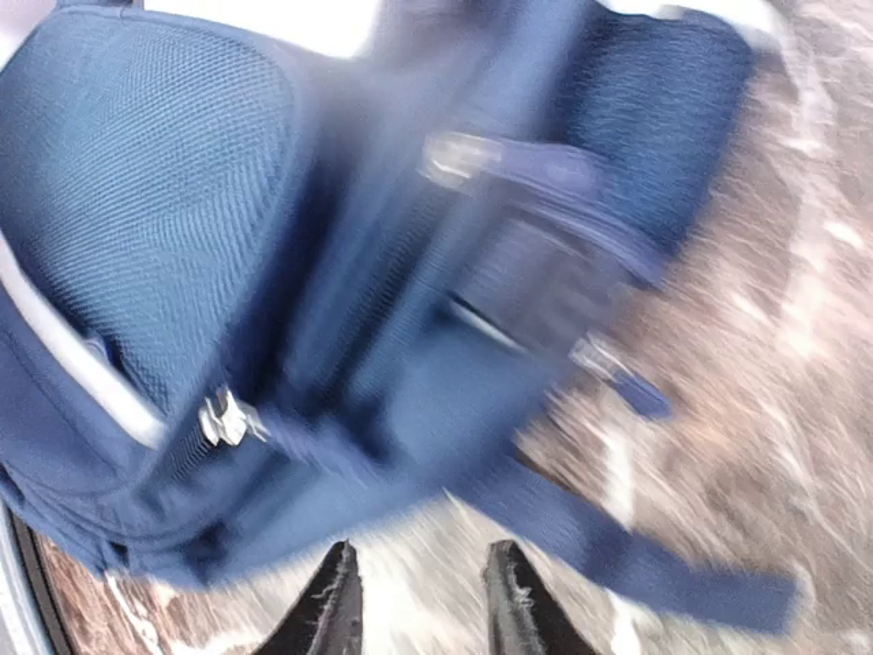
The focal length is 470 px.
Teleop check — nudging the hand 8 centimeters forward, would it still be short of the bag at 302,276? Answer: nope
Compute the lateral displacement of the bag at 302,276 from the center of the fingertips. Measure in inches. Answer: 1.2 inches to the left
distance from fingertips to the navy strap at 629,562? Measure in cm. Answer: 9.0 centimeters
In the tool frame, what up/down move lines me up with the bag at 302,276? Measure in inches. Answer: 2.0 inches up
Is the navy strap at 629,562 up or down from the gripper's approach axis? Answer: down
